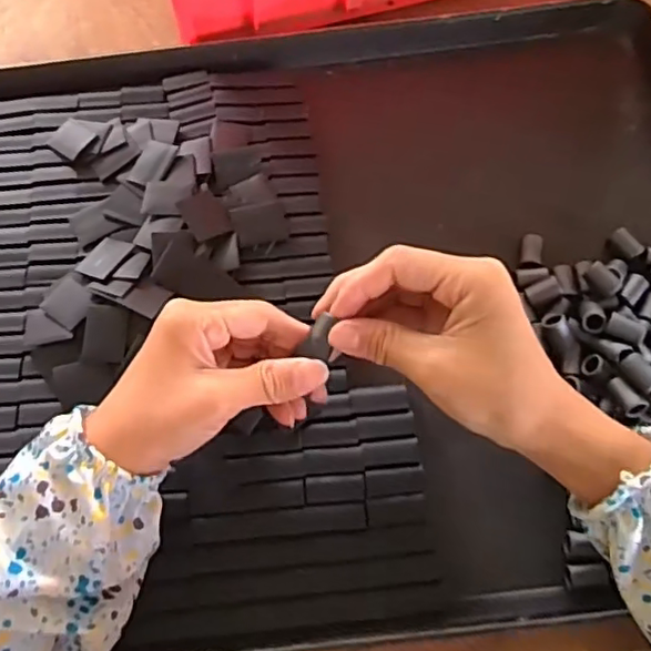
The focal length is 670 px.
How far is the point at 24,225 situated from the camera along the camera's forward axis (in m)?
0.433

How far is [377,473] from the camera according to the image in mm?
387

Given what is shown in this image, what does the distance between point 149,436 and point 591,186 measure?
33.1cm

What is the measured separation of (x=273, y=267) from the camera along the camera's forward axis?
424 millimetres

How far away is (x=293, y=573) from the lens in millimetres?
371

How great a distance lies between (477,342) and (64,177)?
30.3 centimetres

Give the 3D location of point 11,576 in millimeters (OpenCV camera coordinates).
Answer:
(-139, 108, 296)

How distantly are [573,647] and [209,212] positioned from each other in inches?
12.76

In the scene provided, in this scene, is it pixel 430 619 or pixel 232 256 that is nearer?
pixel 430 619

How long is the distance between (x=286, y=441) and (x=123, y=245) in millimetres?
162

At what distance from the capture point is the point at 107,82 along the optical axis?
0.472 m

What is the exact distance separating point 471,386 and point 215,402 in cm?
11.9

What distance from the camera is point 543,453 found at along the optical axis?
0.319m

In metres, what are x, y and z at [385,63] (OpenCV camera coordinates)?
(0.043, -0.197, 0.489)

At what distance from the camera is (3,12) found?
0.517 metres

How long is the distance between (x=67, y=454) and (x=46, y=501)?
23mm

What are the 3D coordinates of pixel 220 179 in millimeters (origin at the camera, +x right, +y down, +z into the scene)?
(-72, -100, 438)

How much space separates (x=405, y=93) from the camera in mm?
486

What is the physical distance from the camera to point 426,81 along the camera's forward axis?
48.8 cm

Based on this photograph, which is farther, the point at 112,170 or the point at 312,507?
the point at 112,170
